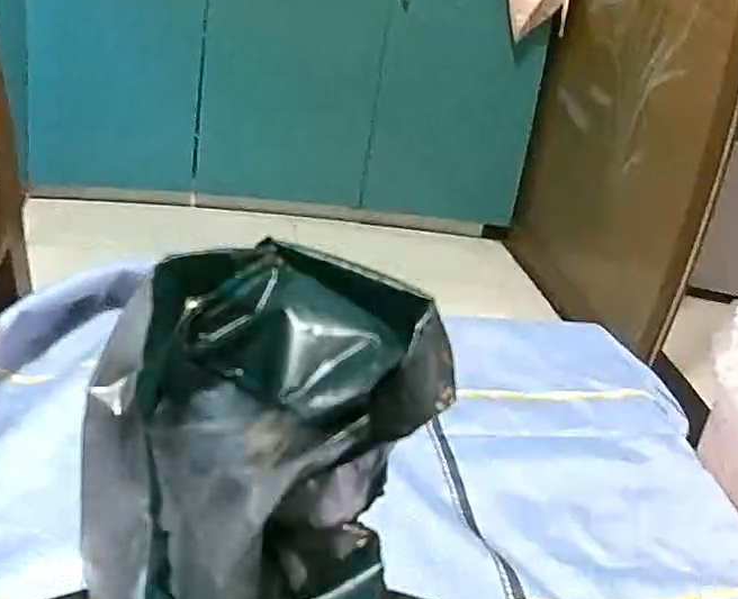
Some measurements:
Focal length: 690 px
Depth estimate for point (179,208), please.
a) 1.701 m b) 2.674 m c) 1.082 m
a) 1.701 m
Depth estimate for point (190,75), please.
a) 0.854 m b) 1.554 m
b) 1.554 m
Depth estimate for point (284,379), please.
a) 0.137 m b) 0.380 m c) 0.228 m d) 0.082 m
d) 0.082 m
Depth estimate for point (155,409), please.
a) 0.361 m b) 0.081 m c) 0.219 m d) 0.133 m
b) 0.081 m
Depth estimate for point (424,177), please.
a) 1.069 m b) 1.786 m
b) 1.786 m
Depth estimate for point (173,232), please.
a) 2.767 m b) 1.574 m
b) 1.574 m
